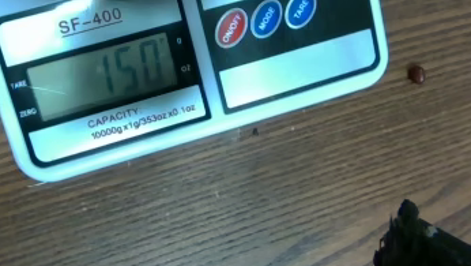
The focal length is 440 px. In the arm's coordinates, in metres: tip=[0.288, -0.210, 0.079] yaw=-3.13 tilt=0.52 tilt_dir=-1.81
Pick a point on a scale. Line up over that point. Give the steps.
Scale: at (150, 51)
Going straight down, the gripper lands at: (151, 171)
Gap right in the picture ≈ -0.002 m
Gap up in the picture ≈ 0.048 m
Picture right, in the arm's axes = (cos(yaw), sin(yaw)) = (cos(-3.13), sin(-3.13)) = (-1.000, -0.012)
Picture up, in the arm's axes = (-sin(yaw), cos(yaw)) = (0.012, -1.000)
Move = gap right · picture right + gap up · picture up = -0.002 · (-1.000, -0.012) + 0.048 · (0.012, -1.000) = (0.003, -0.048) m
Goal = tip + move = (0.288, -0.210) + (0.003, -0.048) = (0.291, -0.258) m
Distance to move = √(0.003² + (-0.048)²) = 0.048 m
Already lined up (within 0.02 m)? 0.048 ≥ 0.02, so no
